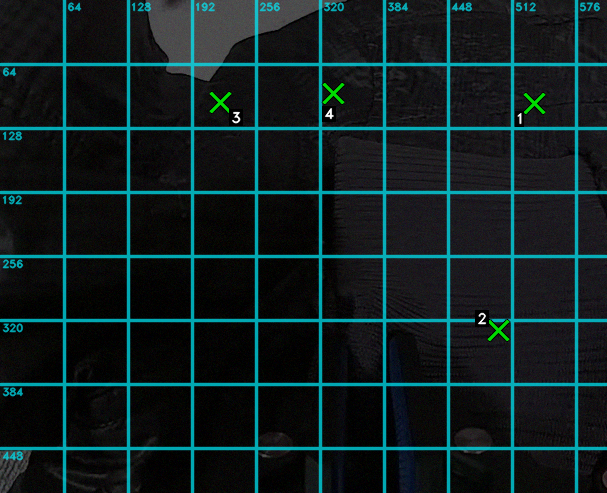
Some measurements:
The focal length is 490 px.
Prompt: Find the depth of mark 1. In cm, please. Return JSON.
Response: {"result_cm": 16.2}

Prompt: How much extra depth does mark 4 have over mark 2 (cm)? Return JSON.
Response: {"result_cm": 5.8}

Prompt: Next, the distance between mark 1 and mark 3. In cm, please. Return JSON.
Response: {"result_cm": 11.6}

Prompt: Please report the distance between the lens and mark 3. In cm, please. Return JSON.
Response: {"result_cm": 16.2}

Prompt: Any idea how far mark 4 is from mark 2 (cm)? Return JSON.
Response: {"result_cm": 10.3}

